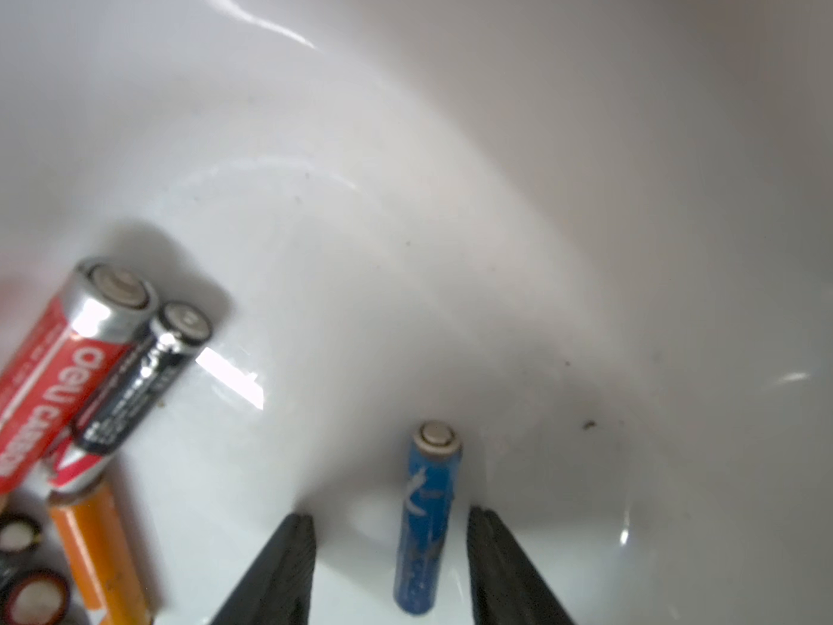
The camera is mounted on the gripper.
Q1. Determine the length of the blue battery @ (425, 518).
A1. 4.4 cm

Q2. depth from camera for the storage box @ (571, 226)
A2. 7.9 cm

Q3. At what distance from the camera does the blue battery @ (425, 518) appear?
A3. 8.5 cm

